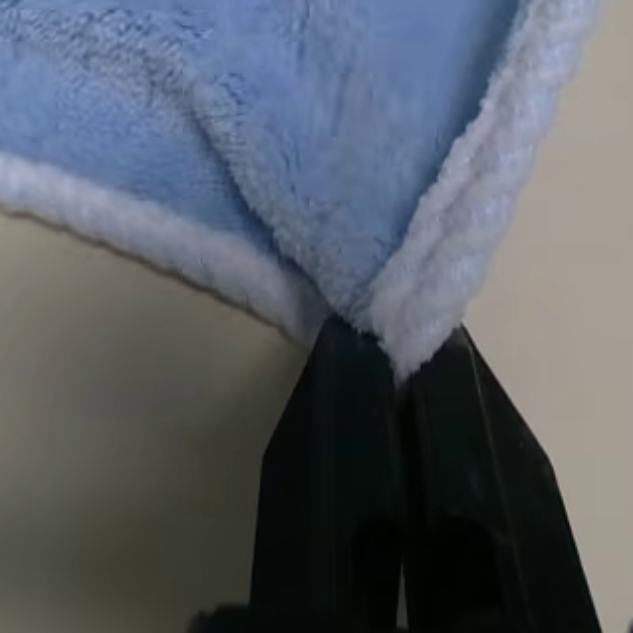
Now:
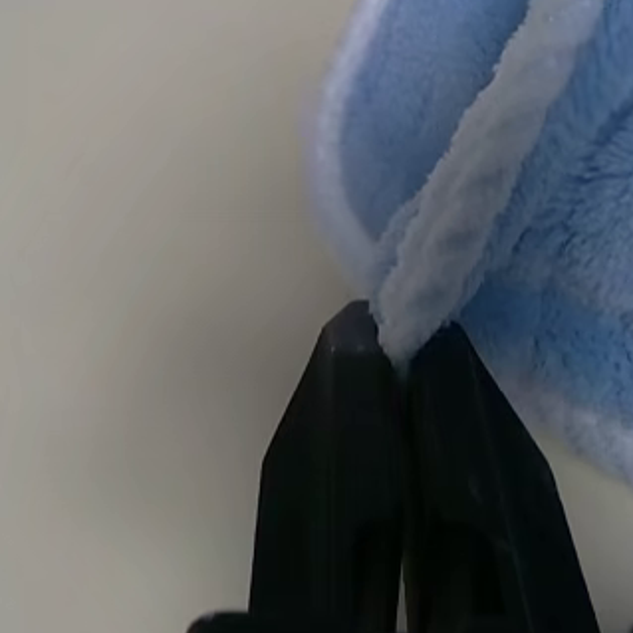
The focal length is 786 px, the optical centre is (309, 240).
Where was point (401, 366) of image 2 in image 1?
on the gripper
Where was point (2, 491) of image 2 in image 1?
out of view
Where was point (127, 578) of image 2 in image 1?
out of view
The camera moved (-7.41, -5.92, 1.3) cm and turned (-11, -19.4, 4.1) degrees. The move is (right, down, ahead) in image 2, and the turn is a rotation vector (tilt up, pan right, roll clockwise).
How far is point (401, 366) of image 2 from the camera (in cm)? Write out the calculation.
Same point in image 1: it moves with the camera, so can't triangulate
Depth ≈ 9.8 cm
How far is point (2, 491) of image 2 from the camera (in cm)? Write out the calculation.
Same point in image 1: out of view, so can't triangulate
Depth ≈ 18.5 cm
